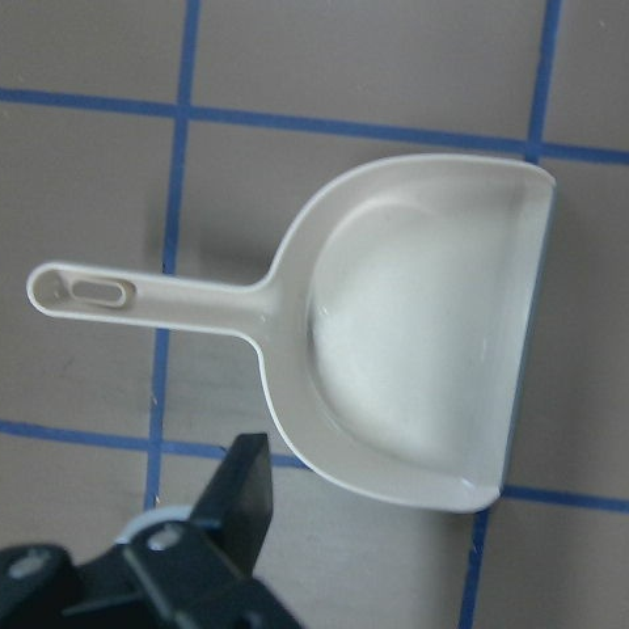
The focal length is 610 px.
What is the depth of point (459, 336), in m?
0.417
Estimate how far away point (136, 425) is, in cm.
42.7
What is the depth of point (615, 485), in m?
0.416
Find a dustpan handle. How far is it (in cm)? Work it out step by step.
Pixel: (68, 291)
Edges: (143, 326), (150, 274)
Size in pixels = √((150 − 143)² + (326 − 274)²) = 52 px
Actual size ≈ 3.3 cm
Depth = focal length × actual size / size in pixels = 610 × 3.3 / 52 = 38.7 cm
